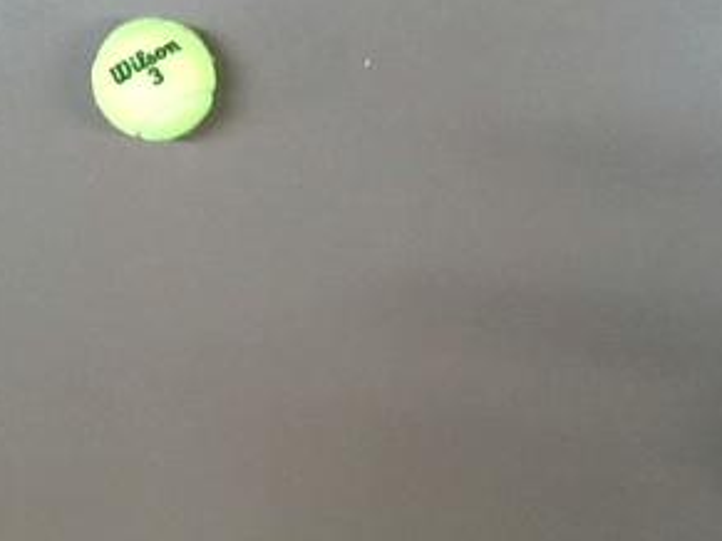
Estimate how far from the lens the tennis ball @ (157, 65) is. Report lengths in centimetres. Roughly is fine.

52 cm.

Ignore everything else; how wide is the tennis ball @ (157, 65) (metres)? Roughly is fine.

0.07 m.

